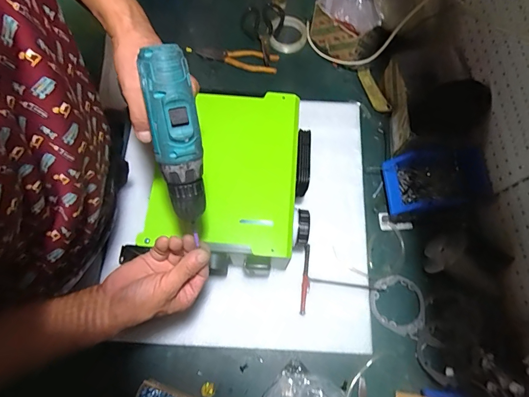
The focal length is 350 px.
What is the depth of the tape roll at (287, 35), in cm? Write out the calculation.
Opposite edges: (288, 15), (288, 54)
Actual size across the view ≈ 9.8 cm
Apparent size = 54 - 15 = 39 px
Distance = focal length × actual size / apparent size = 350 × 9.8 / 39 = 87.9 cm
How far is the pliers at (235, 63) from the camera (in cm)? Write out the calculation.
Opposite edges: (196, 54), (275, 67)
Actual size across the view ≈ 19.5 cm
Apparent size = √((275 - 196)² + (67 - 54)²) = 80 px
Distance = focal length × actual size / apparent size = 350 × 19.5 / 80 = 85.3 cm
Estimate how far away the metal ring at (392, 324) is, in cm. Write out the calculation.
Opposite edges: (397, 274), (397, 334)
Actual size across the view ≈ 11.4 cm
Apparent size = 334 - 274 = 60 px
Distance = focal length × actual size / apparent size = 350 × 11.4 / 60 = 66.5 cm
